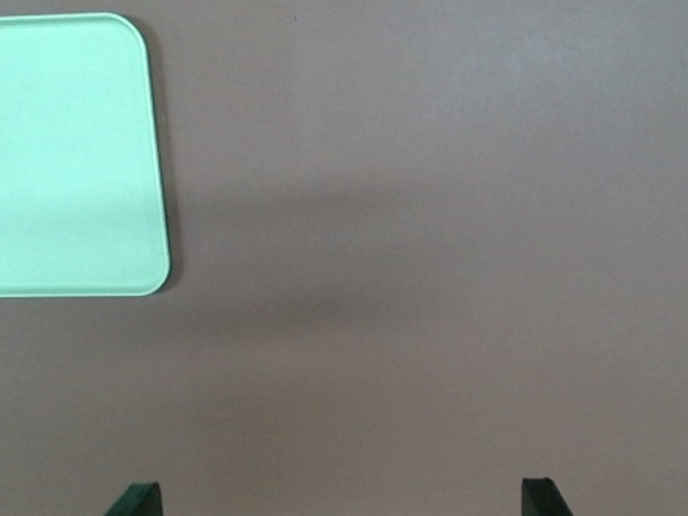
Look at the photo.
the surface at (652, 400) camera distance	59.0 centimeters
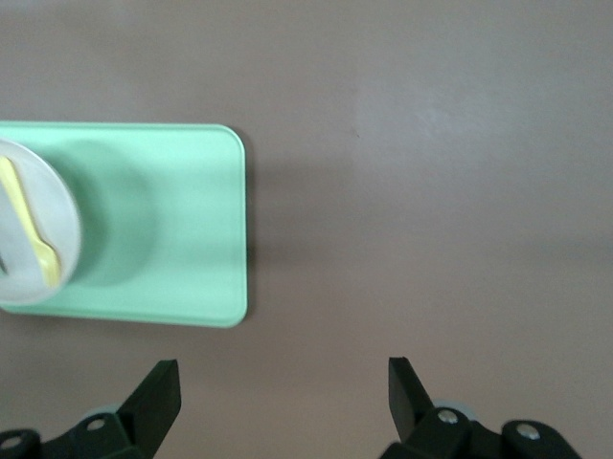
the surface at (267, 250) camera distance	48.6 centimeters
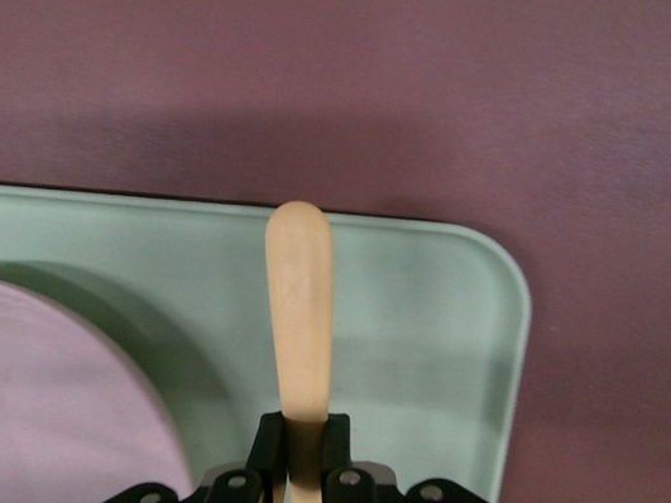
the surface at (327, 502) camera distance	10.8 centimeters
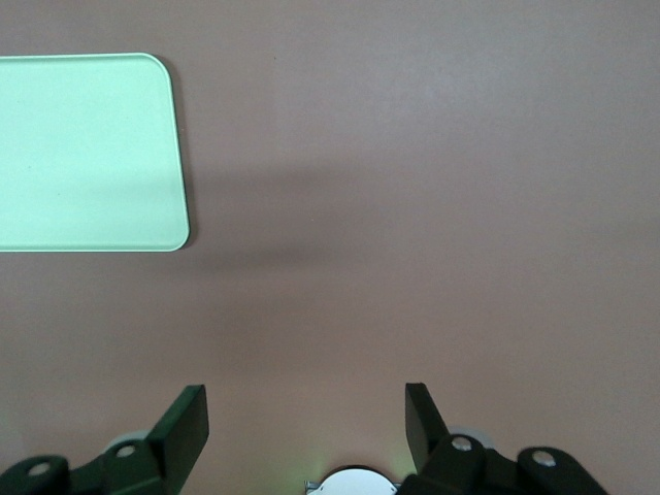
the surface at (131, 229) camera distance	58.2 centimeters
